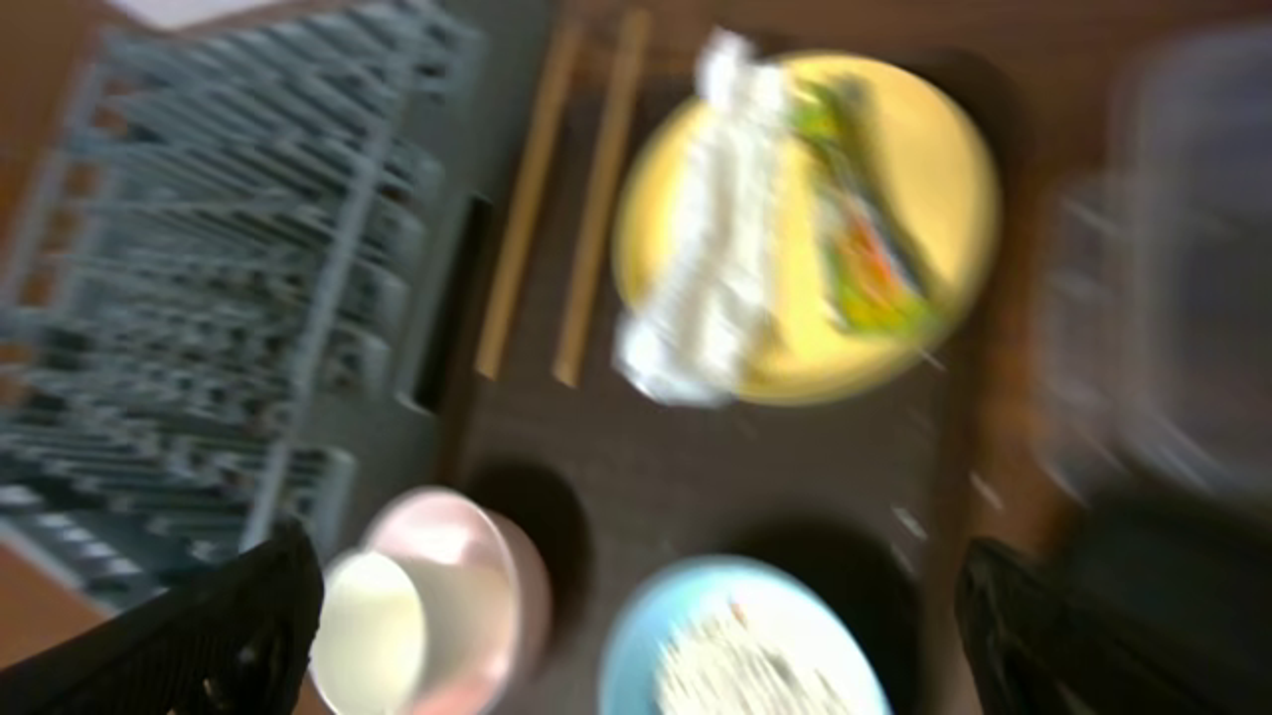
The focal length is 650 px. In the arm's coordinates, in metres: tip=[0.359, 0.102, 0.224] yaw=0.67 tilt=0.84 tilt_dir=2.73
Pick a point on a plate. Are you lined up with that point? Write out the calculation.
Plate: pixel (815, 364)
Where the gripper would land, going straight down: (870, 561)
Offset right in the picture ≈ -0.016 m
Offset up in the picture ≈ 0.093 m
Picture right, in the arm's axes = (cos(yaw), sin(yaw)) = (cos(0.67), sin(0.67)) = (0.784, 0.621)
Picture up, in the arm's axes = (-sin(yaw), cos(yaw)) = (-0.621, 0.784)
Move = offset right * picture right + offset up * picture up = -0.016 * (0.784, 0.621) + 0.093 * (-0.621, 0.784) = (-0.070, 0.063) m
Goal = tip + move = (0.359, 0.102) + (-0.070, 0.063) = (0.289, 0.165) m
Distance to move = sqrt((-0.070)^2 + 0.063^2) = 0.094 m
Lined up (within 0.02 m)? 0.094 >= 0.02, so no
